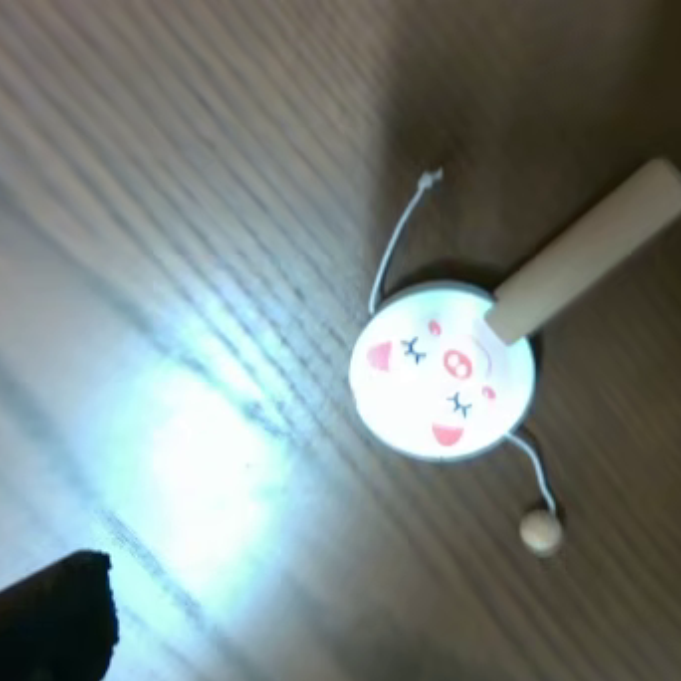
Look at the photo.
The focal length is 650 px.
[request] How far am I from the little rattle drum near 441,357, measured at the fingertips in cm?
[reply] 8.6
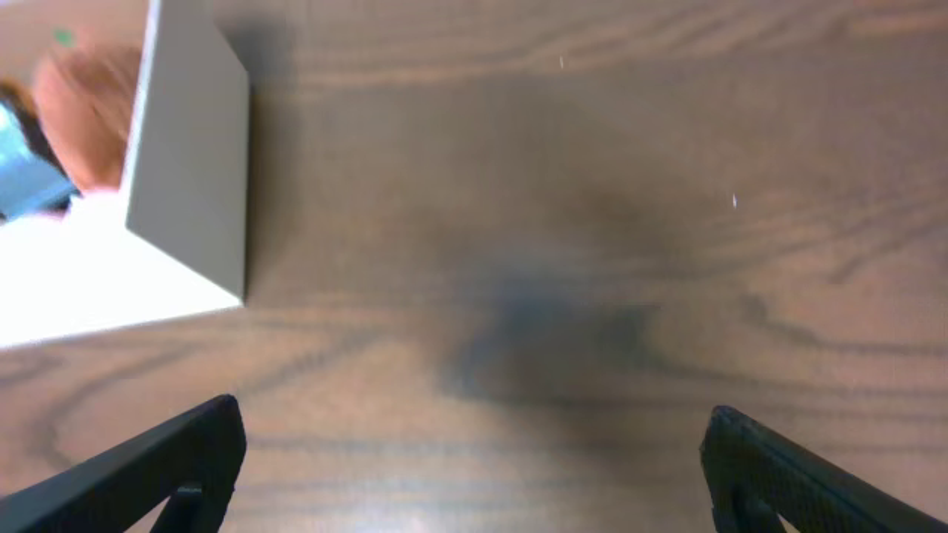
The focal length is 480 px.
[request] How far am I from the brown plush near 86,74, measured at the fingertips in cm?
[reply] 28.0
